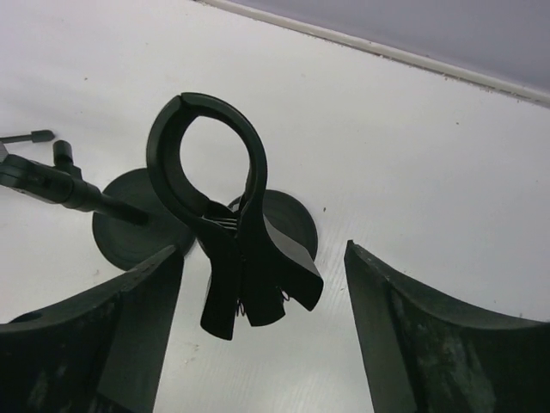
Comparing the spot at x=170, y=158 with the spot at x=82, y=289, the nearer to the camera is the spot at x=170, y=158.
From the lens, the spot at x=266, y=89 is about 39.3 cm away.
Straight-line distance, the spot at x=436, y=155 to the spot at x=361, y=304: 30.5 cm.
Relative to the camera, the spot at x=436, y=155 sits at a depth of 37.4 cm.
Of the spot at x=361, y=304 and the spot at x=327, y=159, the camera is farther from the spot at x=327, y=159.
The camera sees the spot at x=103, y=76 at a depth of 40.4 cm.
